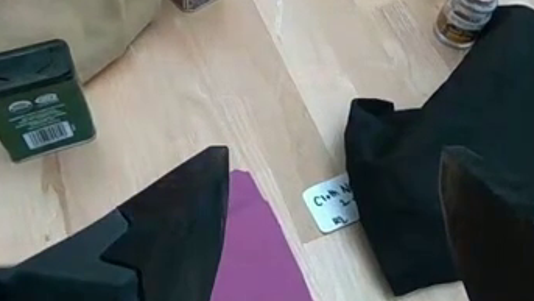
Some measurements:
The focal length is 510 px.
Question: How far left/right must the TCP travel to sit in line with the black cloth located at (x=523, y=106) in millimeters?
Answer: right by 171 millimetres

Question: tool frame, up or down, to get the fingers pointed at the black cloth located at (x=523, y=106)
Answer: down

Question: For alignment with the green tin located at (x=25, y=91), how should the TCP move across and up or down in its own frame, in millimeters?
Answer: left by 166 millimetres, down by 57 millimetres

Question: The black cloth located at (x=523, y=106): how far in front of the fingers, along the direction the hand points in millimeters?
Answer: around 260 millimetres

